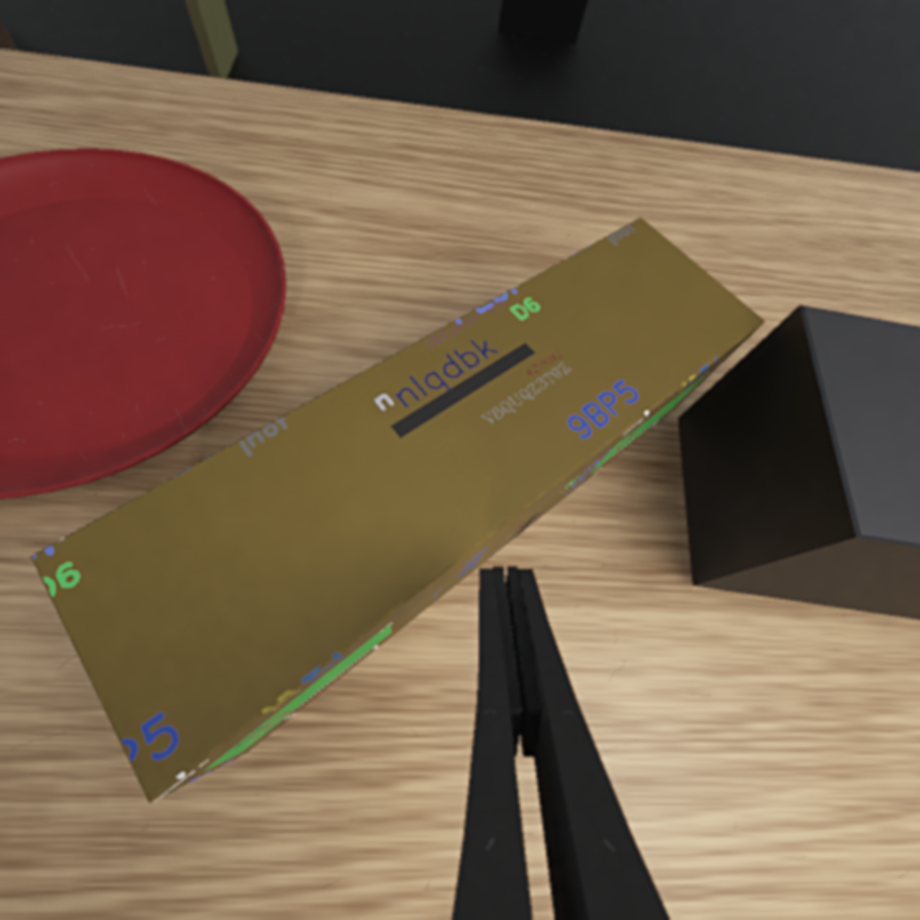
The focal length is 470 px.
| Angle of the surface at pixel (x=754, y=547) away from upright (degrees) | 0 degrees |
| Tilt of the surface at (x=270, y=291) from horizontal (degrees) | 33 degrees |
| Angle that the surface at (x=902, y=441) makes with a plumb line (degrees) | 90 degrees |
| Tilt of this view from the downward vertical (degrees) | 25 degrees |
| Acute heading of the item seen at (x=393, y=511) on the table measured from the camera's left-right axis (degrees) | 39 degrees |
